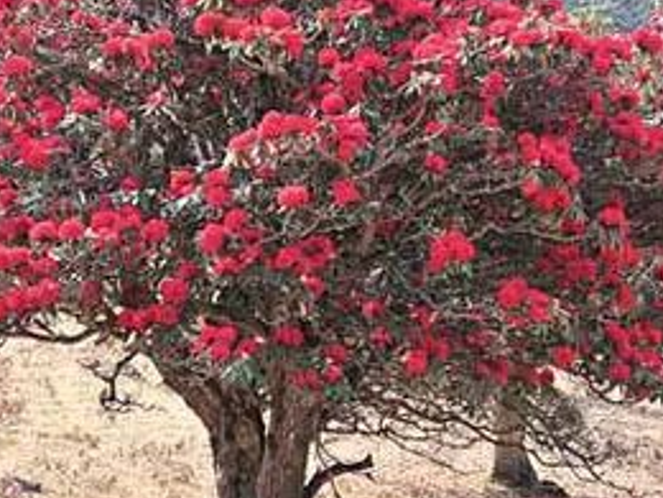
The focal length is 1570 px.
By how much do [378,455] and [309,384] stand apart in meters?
15.7

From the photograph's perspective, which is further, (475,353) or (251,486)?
(251,486)

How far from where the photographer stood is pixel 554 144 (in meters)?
11.9

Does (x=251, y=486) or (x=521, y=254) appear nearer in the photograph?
(x=521, y=254)

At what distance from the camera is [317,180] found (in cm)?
1185

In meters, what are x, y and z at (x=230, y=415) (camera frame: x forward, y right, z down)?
(15.50, -0.98, 1.62)

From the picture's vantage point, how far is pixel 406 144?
1223 cm

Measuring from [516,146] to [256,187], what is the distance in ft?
6.69

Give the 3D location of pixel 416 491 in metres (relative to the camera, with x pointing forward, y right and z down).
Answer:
(25.26, 1.37, 3.91)

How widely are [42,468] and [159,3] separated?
12300 millimetres

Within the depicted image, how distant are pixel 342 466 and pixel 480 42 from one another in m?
5.67

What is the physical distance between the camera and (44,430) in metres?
27.6

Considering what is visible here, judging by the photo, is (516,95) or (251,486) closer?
(516,95)

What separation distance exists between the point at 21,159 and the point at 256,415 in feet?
14.0

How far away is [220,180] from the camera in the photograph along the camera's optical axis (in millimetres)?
11492

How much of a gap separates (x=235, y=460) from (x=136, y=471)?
31.4ft

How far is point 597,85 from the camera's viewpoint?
1265cm

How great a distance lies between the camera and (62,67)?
13.1 metres

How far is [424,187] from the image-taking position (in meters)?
12.5

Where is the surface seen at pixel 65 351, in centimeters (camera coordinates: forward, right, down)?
(3731, -616, 239)

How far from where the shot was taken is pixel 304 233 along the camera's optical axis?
11.8 meters
